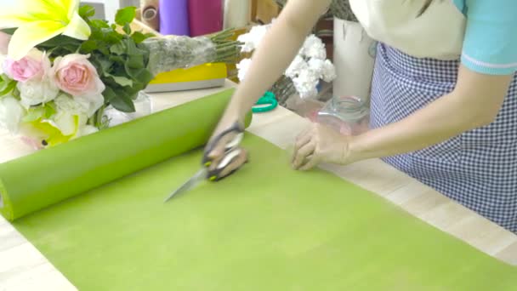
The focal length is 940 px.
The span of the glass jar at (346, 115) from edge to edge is 13 centimeters.
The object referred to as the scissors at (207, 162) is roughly 23 centimeters long.
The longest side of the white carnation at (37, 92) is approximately 8 centimeters.
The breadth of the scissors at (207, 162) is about 7 centimeters.
